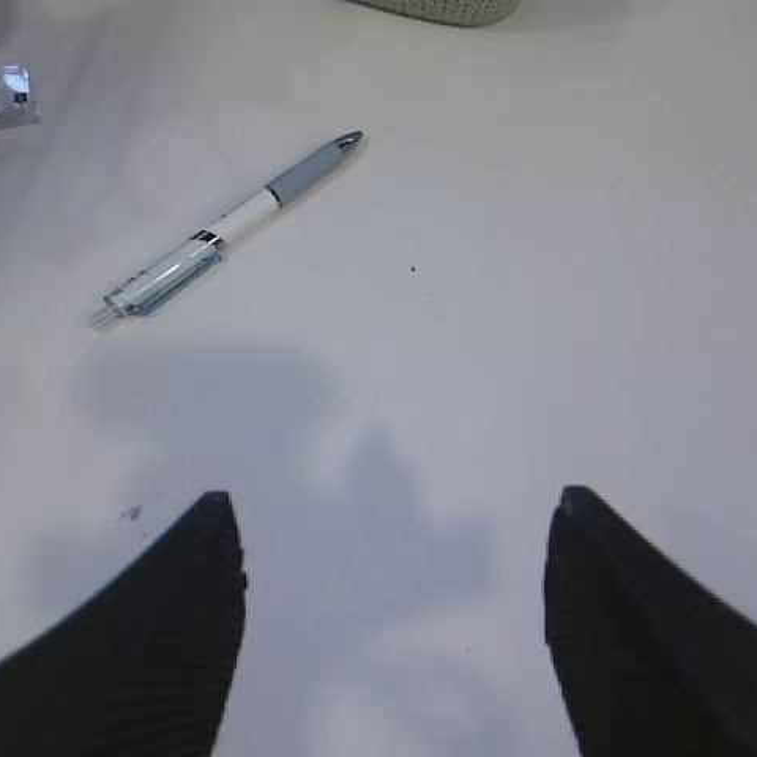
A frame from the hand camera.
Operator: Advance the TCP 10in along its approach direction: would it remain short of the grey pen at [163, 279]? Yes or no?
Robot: No
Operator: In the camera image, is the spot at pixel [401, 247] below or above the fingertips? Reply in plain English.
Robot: The spot at pixel [401, 247] appears above the fingertips in the camera image.
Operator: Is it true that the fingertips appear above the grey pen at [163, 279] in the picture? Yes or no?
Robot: No.
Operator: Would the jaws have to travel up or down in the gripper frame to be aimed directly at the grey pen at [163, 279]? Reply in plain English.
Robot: In the gripper's own frame, the vertical direction toward the grey pen at [163, 279] is down.
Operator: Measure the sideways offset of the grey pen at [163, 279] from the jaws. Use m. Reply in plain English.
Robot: The lateral offset of the grey pen at [163, 279] from the gripper fingertips is 0.089m left.
